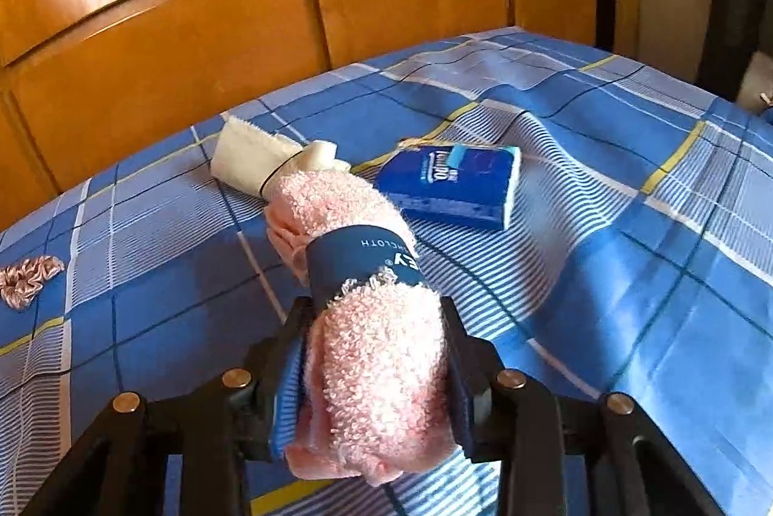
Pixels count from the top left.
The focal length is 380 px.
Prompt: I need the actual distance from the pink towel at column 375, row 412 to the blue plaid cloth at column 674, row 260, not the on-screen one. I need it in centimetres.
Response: 17.0 centimetres

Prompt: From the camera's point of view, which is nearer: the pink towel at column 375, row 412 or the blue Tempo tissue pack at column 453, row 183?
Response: The pink towel

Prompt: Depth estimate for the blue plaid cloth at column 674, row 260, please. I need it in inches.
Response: 5.7 inches

